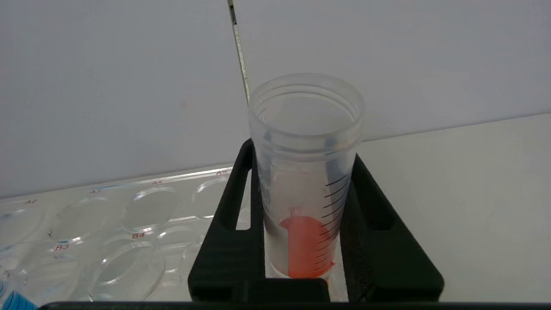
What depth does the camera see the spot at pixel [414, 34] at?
roughly 23.3 centimetres
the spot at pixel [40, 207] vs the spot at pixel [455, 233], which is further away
the spot at pixel [40, 207]
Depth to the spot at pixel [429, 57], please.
roughly 24.7 centimetres
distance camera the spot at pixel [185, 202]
roughly 25.9 centimetres
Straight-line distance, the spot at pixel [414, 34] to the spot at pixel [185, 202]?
roughly 25.0 centimetres
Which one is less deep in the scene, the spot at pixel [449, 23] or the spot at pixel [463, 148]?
the spot at pixel [449, 23]
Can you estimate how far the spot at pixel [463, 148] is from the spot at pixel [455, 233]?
roughly 12.0 centimetres
